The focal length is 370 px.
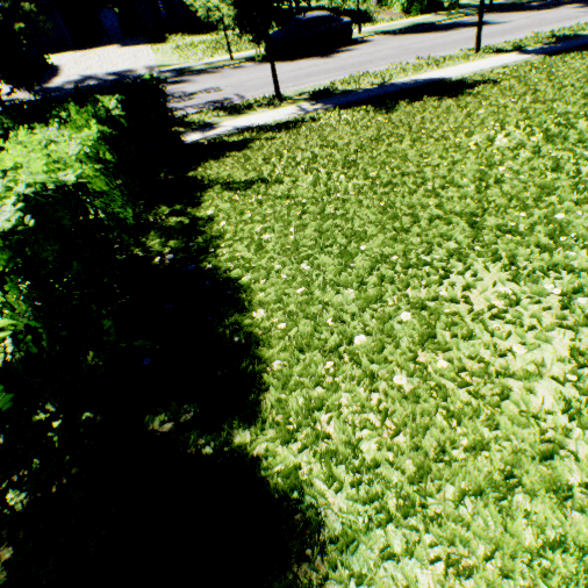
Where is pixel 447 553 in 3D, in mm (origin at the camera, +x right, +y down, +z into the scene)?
(666, 1108, 1630)

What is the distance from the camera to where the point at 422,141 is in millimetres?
6268

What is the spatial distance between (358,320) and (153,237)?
3.35m

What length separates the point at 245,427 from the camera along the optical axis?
2.43m

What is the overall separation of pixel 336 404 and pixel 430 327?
36.7 inches

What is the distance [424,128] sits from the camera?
7.00 m

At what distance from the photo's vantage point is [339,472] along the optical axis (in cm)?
198

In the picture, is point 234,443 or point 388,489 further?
point 234,443

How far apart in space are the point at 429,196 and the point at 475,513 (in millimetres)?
3532

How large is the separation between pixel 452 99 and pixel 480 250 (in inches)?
304

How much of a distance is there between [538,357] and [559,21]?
73.8 feet

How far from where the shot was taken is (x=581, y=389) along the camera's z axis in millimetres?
2038

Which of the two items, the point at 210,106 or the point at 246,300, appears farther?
the point at 210,106

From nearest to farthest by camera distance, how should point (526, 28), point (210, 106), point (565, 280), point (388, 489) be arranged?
point (388, 489)
point (565, 280)
point (210, 106)
point (526, 28)

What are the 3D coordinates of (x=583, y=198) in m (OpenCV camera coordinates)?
(3.02, -1.00, 3.59)

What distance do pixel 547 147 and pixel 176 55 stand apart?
86.8 feet

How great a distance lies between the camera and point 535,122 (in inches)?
239

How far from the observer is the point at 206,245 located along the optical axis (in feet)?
15.1

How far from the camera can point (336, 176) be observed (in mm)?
5777

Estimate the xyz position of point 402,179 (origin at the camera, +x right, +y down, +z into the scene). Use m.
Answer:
(1.52, -1.60, 4.97)

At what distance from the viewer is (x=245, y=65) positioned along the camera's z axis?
1912cm

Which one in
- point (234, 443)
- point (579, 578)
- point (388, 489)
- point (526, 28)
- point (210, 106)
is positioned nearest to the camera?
point (579, 578)

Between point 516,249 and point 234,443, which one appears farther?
point 516,249
